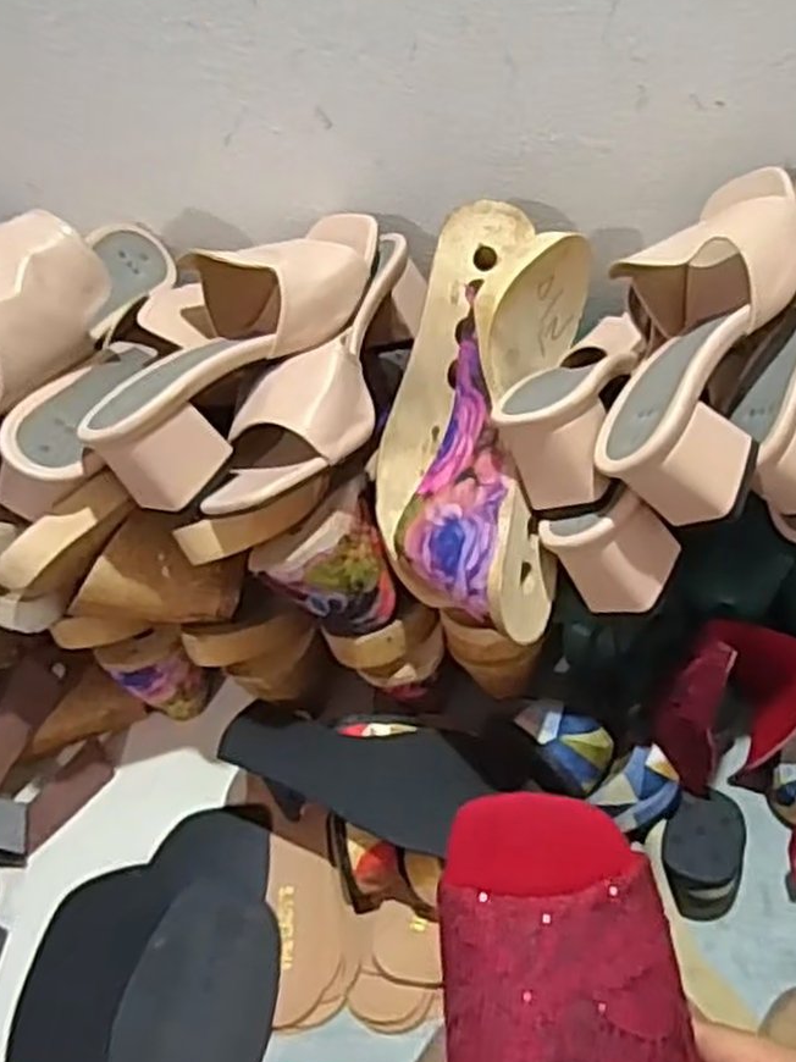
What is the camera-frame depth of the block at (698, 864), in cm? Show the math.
Opposite edges: (711, 790), (703, 921)
Actual span across the line of sight: about 7.8 cm
Apparent span = sqrt((711 - 703)^2 + (921 - 790)^2) = 131 px
Focal length: about 930 px
Depth = focal length * actual span / apparent span = 930 * 7.8 / 131 = 55.4 cm
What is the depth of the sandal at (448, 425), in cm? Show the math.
Opposite edges: (501, 201), (454, 615)
Actual span across the line of sight: about 24.8 cm
Apparent span = sqrt((501 - 454)^2 + (615 - 201)^2) = 417 px
Depth = focal length * actual span / apparent span = 930 * 24.8 / 417 = 55.3 cm
